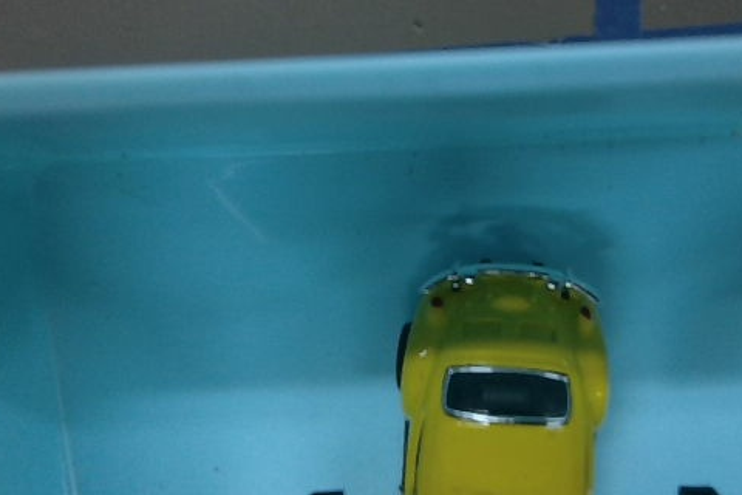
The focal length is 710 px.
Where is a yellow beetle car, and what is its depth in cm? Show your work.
Pixel: (503, 359)
Endpoints: (406, 446), (593, 451)
Apparent size = √((593 − 406)² + (451 − 446)²) = 187 px
True size ≈ 3.6 cm
Distance from the camera = focal length × true size ÷ apparent size = 710 × 3.6 ÷ 187 = 13.7 cm
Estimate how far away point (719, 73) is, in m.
0.072
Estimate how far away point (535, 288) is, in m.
0.153
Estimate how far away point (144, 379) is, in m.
0.184
